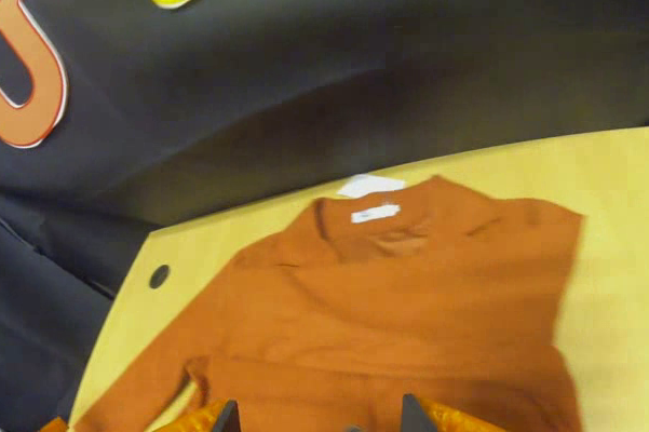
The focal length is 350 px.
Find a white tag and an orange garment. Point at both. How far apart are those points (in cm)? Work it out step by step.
White tag: pixel (366, 184), depth ≈ 48.5 cm
Orange garment: pixel (372, 311), depth ≈ 32.4 cm
Difference across the image ≈ 17.9 cm
Depth difference = 48.5 − 32.4 = 16.1 cm
Total distance = √(difference across the image² + depth difference²) = √(17.9² + 16.1²) = 24.1 cm
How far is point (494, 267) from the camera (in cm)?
29.2
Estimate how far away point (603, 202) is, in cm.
28.8
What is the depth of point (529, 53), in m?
0.252
